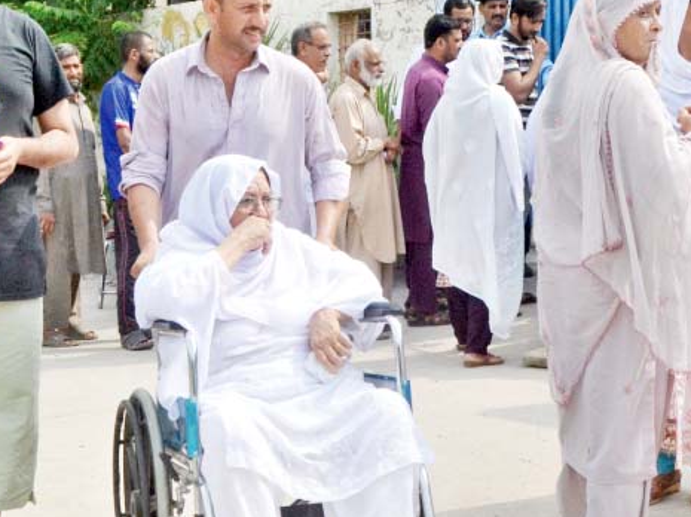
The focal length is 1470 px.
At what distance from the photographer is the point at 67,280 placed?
9.73 meters

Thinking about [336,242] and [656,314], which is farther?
[336,242]

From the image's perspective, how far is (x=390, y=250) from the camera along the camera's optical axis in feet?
32.3

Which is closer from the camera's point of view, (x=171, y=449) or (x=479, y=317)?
(x=171, y=449)

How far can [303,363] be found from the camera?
4231 mm

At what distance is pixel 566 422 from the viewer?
4.52 m

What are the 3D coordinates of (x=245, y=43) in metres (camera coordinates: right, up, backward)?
(-0.32, 0.68, -4.69)

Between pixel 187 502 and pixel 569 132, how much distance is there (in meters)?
2.23

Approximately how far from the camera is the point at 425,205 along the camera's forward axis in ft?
31.6

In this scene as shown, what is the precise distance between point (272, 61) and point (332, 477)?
1.55 metres

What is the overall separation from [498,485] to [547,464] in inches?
14.4

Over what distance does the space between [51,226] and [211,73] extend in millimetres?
4918

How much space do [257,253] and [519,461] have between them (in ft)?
7.10

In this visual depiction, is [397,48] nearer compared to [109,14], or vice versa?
[397,48]

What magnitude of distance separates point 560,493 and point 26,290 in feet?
6.01

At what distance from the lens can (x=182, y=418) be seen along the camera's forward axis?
396cm

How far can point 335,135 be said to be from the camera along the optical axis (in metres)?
5.02

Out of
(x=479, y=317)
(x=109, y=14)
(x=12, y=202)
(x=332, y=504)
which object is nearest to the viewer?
(x=332, y=504)

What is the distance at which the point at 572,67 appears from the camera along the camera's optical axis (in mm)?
4425

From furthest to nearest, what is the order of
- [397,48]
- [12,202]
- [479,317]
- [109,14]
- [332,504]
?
[109,14] → [397,48] → [479,317] → [12,202] → [332,504]

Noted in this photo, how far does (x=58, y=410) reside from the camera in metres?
7.48

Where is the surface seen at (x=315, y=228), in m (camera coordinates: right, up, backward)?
(-0.10, 0.10, -4.94)

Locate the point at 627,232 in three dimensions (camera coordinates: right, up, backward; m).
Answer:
(0.82, 0.08, -4.25)
